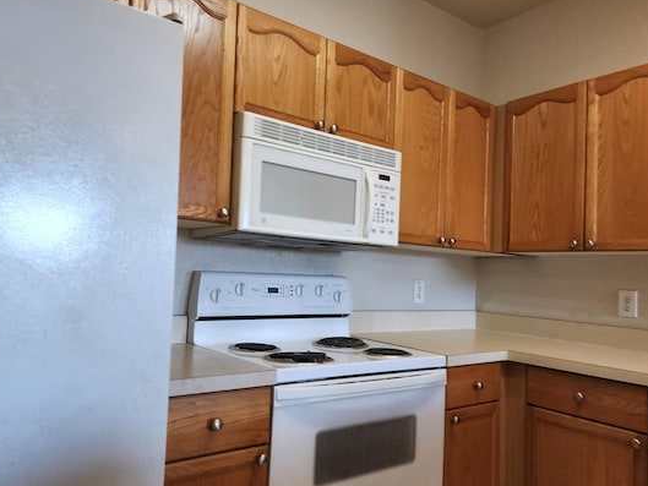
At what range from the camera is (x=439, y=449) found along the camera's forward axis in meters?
1.72

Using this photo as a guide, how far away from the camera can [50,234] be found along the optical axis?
859 mm

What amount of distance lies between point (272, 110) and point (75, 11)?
87cm

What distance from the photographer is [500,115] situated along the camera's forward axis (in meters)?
2.40

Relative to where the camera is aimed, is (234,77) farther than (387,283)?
No

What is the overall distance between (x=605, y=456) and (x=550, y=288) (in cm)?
93

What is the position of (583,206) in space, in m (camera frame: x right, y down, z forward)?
(1.05, -0.15, 2.01)

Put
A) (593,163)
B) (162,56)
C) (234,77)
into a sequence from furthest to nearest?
(593,163)
(234,77)
(162,56)

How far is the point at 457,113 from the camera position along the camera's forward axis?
2.26 metres

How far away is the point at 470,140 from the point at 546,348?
0.98 metres

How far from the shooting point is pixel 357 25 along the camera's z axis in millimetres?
2350

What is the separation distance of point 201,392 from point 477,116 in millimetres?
1780

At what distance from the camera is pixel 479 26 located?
2811mm

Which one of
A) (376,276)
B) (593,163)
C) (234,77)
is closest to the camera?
(234,77)

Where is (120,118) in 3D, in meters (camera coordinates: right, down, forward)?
(-0.37, -0.23, 0.93)

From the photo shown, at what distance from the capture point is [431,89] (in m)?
2.16

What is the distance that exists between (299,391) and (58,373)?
0.68 metres

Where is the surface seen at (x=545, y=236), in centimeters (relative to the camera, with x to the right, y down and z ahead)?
(96, -3, 214)

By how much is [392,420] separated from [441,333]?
89 cm

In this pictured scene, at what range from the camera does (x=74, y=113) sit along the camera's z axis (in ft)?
2.90

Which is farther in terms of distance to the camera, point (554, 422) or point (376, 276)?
point (376, 276)

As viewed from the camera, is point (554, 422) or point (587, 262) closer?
point (554, 422)

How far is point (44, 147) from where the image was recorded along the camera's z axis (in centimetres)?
85
